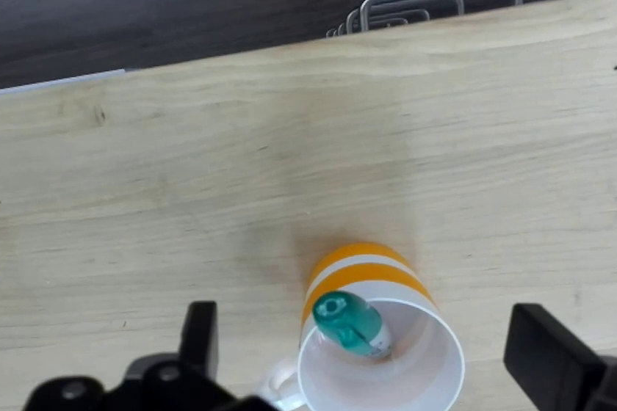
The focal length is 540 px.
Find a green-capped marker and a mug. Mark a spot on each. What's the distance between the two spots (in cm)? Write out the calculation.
Green-capped marker: pixel (351, 325), depth ≈ 18.9 cm
Mug: pixel (418, 371), depth ≈ 27.2 cm
Offset across the image ≈ 5.7 cm
Depth offset = 27.2 - 18.9 = 8.3 cm
Total distance = √(offset across the image² + depth offset²) = √(5.7² + 8.3²) = 10.1 cm
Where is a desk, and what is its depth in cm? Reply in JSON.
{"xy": [47, 257], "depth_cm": 31.8}
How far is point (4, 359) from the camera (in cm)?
34.6
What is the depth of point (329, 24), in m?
0.994
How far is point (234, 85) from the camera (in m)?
0.276
